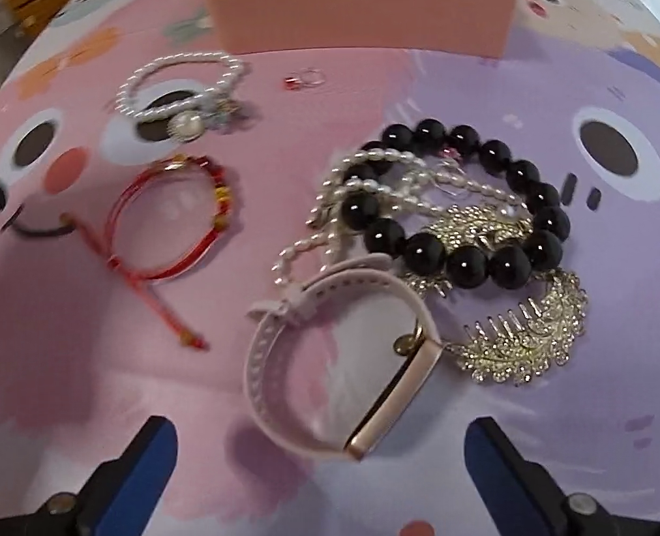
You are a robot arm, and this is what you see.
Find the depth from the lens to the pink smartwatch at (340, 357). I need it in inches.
5.5
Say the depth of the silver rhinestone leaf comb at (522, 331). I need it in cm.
13.1
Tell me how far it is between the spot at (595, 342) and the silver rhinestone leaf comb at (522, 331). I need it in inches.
1.5
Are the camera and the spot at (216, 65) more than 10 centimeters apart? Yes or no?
yes
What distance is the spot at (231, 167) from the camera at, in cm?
17.8
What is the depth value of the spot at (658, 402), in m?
0.120
